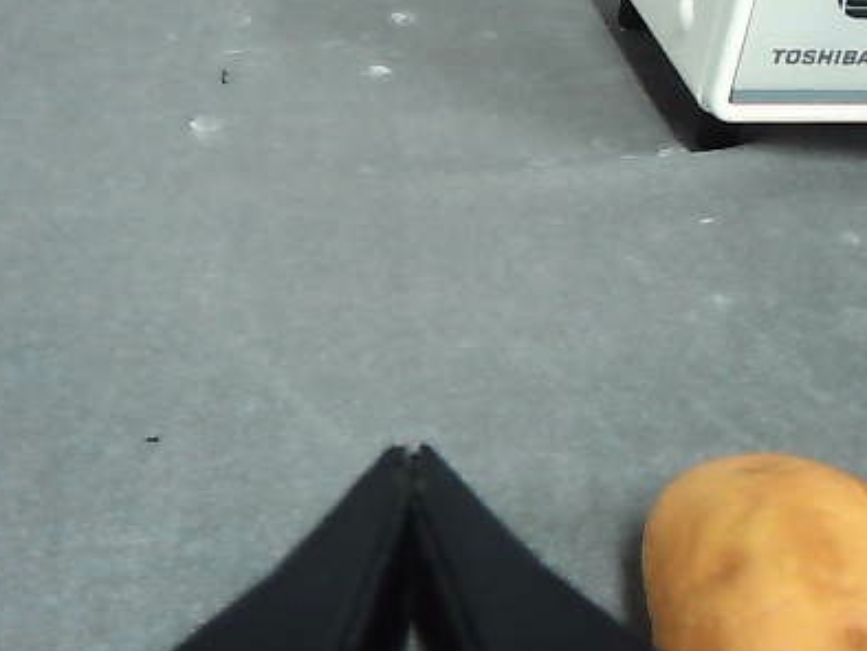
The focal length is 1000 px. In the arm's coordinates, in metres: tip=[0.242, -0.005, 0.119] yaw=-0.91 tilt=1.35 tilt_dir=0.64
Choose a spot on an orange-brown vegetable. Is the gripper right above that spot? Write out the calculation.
Orange-brown vegetable: pixel (804, 568)
Spot straight below the gripper: below the image
Offset right in the image: about 0.076 m
Offset up in the image: about 0.039 m
Image right, in the arm's axes = (cos(yaw), sin(yaw)) = (cos(-0.91), sin(-0.91)) = (0.614, -0.790)
Image up, in the arm's axes = (-sin(yaw), cos(yaw)) = (0.790, 0.614)
Move = offset right * image right + offset up * image up = 0.076 * (0.614, -0.790) + 0.039 * (0.790, 0.614) = (0.077, -0.036) m
Goal = tip + move = (0.242, -0.005) + (0.077, -0.036) = (0.319, -0.041) m
Length of the move = sqrt(0.077^2 + (-0.036)^2) = 0.085 m
Lined up (within 0.02 m)? 0.085 >= 0.02, so no
